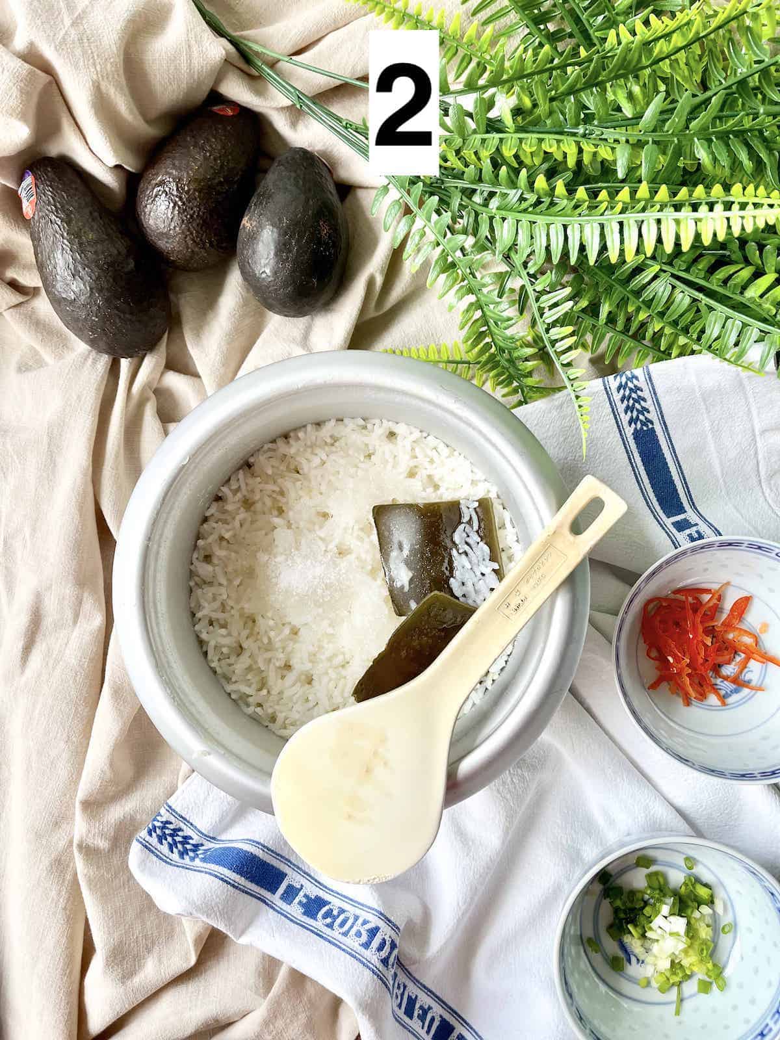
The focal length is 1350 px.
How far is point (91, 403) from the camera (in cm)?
70.3
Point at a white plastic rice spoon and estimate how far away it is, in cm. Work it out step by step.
Position in the image: (409, 729)
Edges: (306, 860), (606, 486)
Span in the image = √((606 − 306)² + (860 − 486)²) = 479 px
True span ≈ 20.3 cm
Distance = focal length × true span ÷ span in the image = 1350 × 20.3 ÷ 479 = 57.2 cm
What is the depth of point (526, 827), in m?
0.68
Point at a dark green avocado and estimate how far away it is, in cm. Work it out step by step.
Position in the image: (95, 265)
Edges: (36, 161), (143, 353)
Span in the image = √((143 − 36)² + (353 − 161)²) = 220 px
True span ≈ 10.8 cm
Distance = focal length × true span ÷ span in the image = 1350 × 10.8 ÷ 220 = 66.3 cm
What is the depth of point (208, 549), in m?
0.64
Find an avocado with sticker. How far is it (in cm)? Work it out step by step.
Position in the image: (200, 185)
Edges: (171, 264), (231, 102)
Span in the image = √((231 − 171)² + (264 − 102)²) = 173 px
True span ≈ 8.6 cm
Distance = focal length × true span ÷ span in the image = 1350 × 8.6 ÷ 173 = 67.1 cm
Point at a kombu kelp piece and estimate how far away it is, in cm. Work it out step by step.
Position in the image: (438, 550)
Edges: (379, 549), (500, 552)
Span in the image = √((500 − 379)² + (552 − 549)²) = 121 px
True span ≈ 5.5 cm
Distance = focal length × true span ÷ span in the image = 1350 × 5.5 ÷ 121 = 61.4 cm
